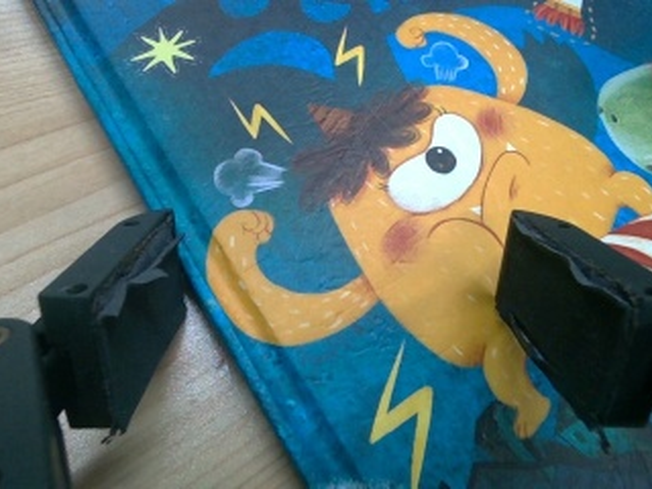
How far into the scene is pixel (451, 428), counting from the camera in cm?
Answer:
Somewhere near 8.7 cm.
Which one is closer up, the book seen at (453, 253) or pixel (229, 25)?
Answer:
Pretty sure it's the book seen at (453, 253).
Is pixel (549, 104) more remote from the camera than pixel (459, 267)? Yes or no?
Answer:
yes
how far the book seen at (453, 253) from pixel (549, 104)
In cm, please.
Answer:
Approximately 6.9 cm.
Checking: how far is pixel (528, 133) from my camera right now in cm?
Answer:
13.0 cm from the camera.
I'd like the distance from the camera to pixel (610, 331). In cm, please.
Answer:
It's about 6.8 cm away.
